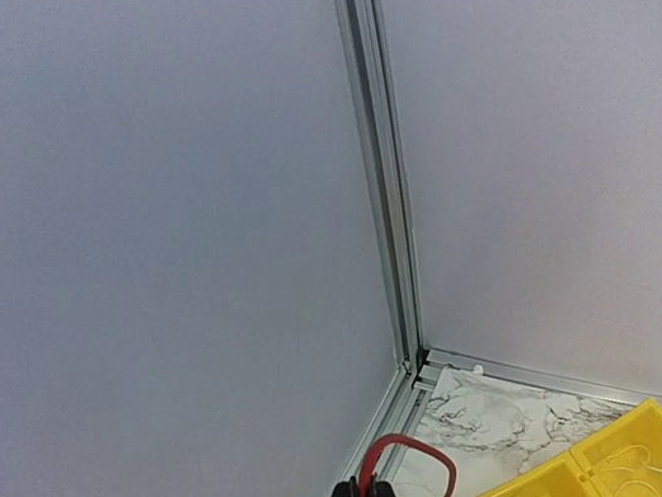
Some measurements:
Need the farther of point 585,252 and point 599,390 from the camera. Point 599,390.
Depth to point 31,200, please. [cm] 15.8 cm.
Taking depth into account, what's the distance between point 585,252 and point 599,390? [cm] 20.5 cm.
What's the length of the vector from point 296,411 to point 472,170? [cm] 28.4 cm.
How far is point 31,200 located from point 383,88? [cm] 31.3 cm.
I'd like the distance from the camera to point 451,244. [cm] 46.4 cm.
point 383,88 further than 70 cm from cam No.
